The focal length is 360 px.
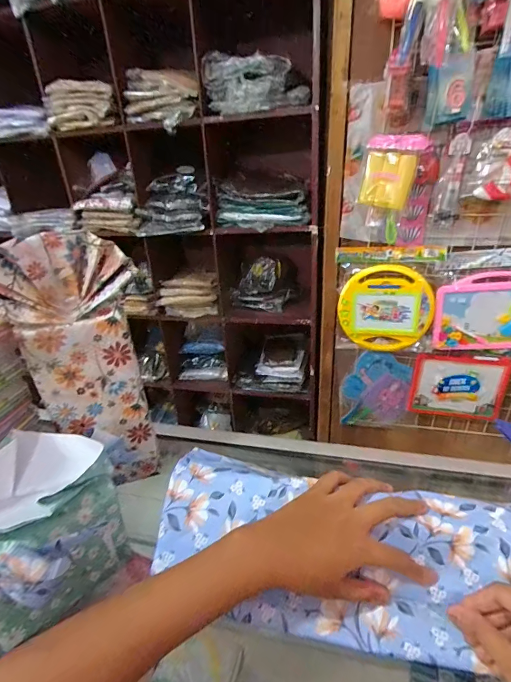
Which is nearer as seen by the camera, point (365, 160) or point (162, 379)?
point (365, 160)

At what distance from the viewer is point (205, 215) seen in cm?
118.9

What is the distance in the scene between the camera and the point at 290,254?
1342 millimetres

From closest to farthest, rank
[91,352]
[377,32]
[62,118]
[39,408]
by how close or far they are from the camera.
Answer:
[91,352], [39,408], [377,32], [62,118]

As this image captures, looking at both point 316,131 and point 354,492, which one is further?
point 316,131

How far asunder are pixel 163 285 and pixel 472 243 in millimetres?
1072

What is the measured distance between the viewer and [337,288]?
47.11 inches

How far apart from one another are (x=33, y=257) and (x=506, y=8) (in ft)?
3.38

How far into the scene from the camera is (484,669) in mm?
273

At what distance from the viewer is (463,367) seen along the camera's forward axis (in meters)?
1.19

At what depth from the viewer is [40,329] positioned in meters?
0.35

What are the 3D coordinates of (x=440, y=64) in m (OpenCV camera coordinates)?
(0.384, -0.573, 0.751)

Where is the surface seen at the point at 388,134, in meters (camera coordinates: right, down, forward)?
(0.342, -0.528, 0.928)

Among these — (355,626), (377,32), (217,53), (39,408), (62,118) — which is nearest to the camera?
(355,626)

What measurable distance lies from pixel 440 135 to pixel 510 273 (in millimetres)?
431

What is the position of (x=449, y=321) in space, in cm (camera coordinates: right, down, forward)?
(60.6, -6.2, 112.9)

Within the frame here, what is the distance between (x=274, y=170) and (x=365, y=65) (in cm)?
34.1

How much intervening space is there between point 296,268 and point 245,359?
42.3 cm

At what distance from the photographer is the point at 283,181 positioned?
111.8 cm

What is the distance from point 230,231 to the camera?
123.2 centimetres

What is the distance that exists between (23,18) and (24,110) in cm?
23.5

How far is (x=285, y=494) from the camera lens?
344mm

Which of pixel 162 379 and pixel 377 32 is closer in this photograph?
pixel 377 32
